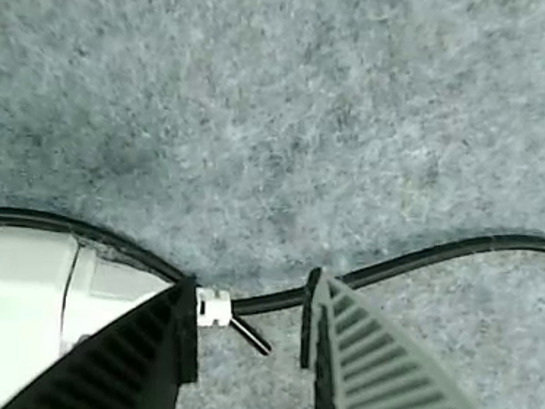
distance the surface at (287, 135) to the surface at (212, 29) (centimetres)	2.9
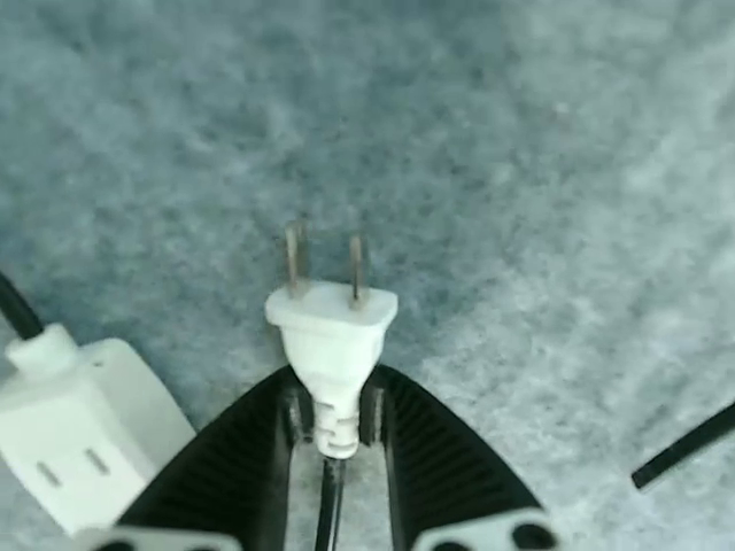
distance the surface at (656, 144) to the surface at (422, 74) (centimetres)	4.2
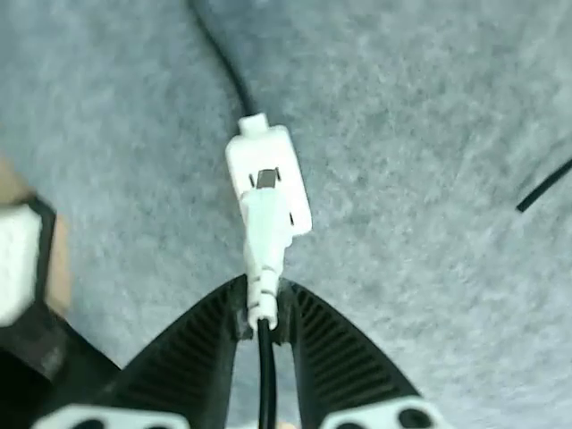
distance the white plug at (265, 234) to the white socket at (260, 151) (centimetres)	5.6
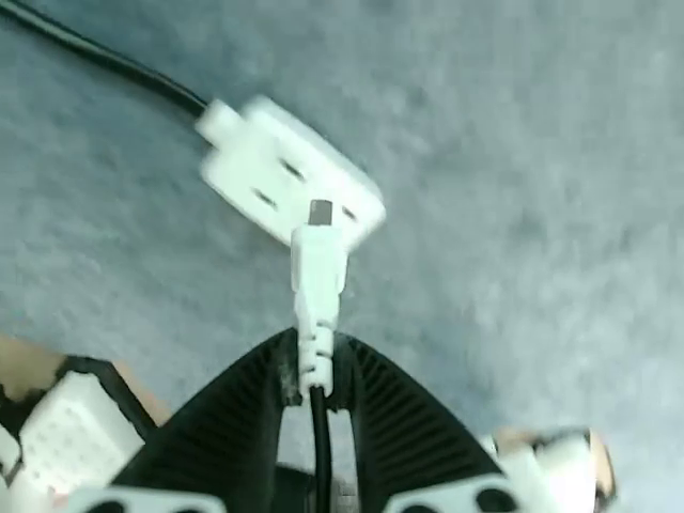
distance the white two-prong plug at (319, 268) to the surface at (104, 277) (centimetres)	8.8
